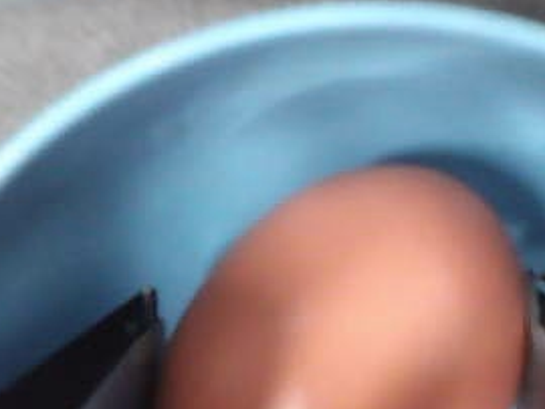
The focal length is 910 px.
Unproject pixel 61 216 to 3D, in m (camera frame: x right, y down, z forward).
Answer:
(-0.027, 0.001, 0.119)

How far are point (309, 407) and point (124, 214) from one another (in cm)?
4.0

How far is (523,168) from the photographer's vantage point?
0.420 ft

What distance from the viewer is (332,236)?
111mm

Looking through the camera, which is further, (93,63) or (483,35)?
(93,63)

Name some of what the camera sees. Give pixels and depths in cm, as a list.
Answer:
- egg [340,361]: 10.3 cm

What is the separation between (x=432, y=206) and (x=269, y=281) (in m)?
0.023

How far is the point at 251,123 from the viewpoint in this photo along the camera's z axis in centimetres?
12.1

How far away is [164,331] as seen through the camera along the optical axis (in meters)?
0.127

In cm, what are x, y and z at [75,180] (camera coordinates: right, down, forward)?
(-2.4, -0.3, 11.5)

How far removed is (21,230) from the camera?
0.115 metres

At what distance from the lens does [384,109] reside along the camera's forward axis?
120 mm

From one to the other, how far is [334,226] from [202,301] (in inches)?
0.74

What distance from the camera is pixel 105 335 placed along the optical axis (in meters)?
0.114

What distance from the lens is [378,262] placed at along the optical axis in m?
0.108

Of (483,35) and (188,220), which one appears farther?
(188,220)

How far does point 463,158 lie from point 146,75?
51 mm

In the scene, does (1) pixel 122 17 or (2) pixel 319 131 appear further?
(1) pixel 122 17
